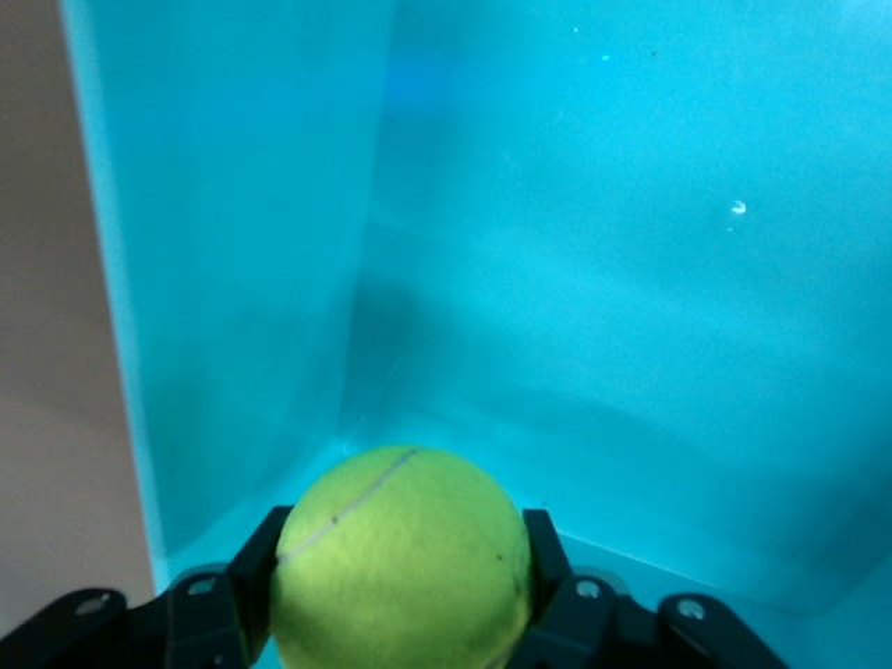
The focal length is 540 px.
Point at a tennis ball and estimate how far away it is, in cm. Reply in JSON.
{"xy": [400, 572], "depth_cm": 11.7}
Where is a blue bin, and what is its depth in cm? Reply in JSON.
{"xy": [567, 244], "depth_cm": 17.3}
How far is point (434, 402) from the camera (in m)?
0.217
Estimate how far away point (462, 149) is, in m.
0.166
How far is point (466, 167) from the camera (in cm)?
16.9
